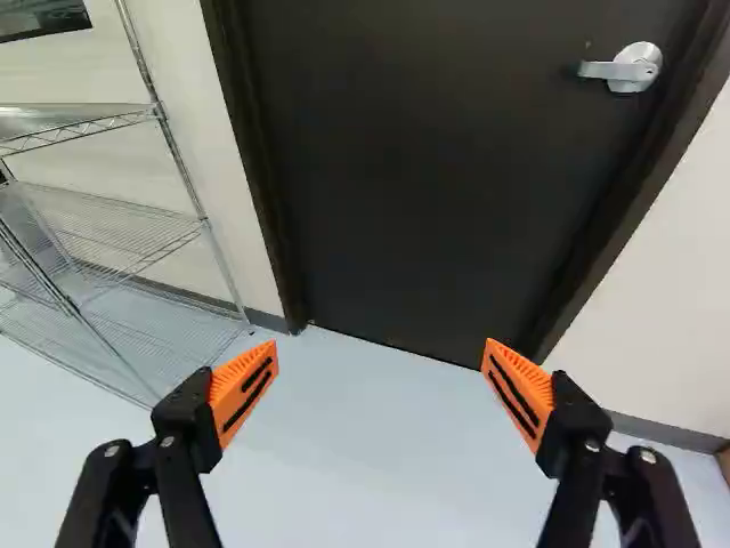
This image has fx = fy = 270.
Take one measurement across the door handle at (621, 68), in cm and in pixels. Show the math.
Physical size ≈ 7.4 cm
Opposite edges: (616, 54), (630, 92)
Size in the image = √((630 − 616)² + (92 − 54)²) = 40 px
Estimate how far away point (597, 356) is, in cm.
82.0
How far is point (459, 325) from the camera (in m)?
1.021
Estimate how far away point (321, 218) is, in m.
0.908
